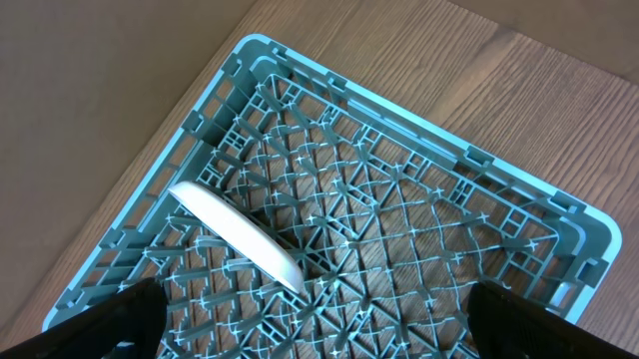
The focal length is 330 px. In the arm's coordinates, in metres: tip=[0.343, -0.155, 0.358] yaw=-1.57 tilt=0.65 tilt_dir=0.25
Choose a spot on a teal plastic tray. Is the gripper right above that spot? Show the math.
Teal plastic tray: at (404, 217)
Spot straight below the gripper: (367, 255)
Gap right in the image ≈ 0.051 m
Gap up in the image ≈ 0.050 m
Image right, in the arm's axes = (cos(yaw), sin(yaw)) = (cos(-1.57), sin(-1.57)) = (0.001, -1.000)
Image up, in the arm's axes = (-sin(yaw), cos(yaw)) = (1.000, 0.001)
Move = gap right · image right + gap up · image up = 0.051 · (0.001, -1.000) + 0.050 · (1.000, 0.001) = (0.050, -0.051) m
Goal = tip + move = (0.343, -0.155) + (0.050, -0.051) = (0.393, -0.206) m
Distance to move = √(0.050² + (-0.051)²) = 0.071 m
Lined up (within 0.02 m)? 0.071 ≥ 0.02, so no
